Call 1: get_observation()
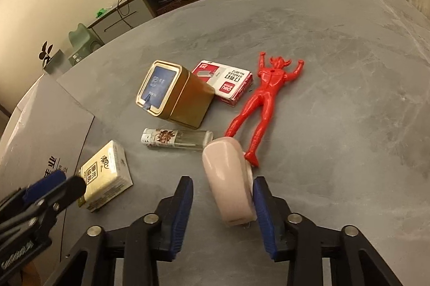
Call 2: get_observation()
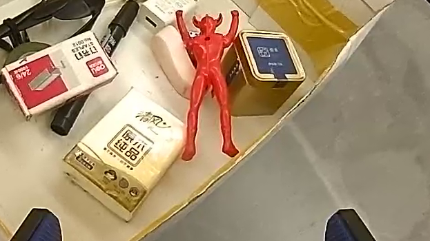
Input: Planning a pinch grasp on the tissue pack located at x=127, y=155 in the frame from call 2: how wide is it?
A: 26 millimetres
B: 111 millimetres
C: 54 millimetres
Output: C: 54 millimetres
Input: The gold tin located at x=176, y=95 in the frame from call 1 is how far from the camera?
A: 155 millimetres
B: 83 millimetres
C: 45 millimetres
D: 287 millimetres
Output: A: 155 millimetres
